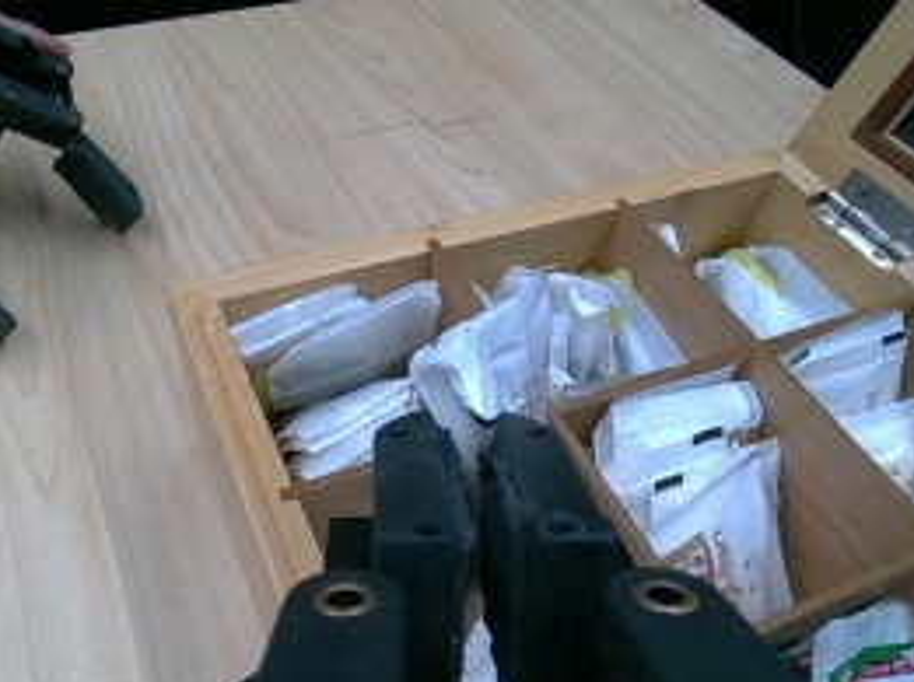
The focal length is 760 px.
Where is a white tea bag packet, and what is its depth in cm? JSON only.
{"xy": [355, 347], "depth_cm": 22.6}
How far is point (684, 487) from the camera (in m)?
0.200
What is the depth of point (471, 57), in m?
0.456
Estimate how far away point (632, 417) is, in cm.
20.4
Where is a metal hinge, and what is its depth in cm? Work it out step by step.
Location: (859, 208)
Opposite edges: (855, 243), (892, 196)
Size in pixels = √((892 − 855)² + (243 − 196)²) = 60 px
Real size ≈ 2.0 cm
Distance from the camera = focal length × real size / size in pixels = 760 × 2.0 / 60 = 25.3 cm
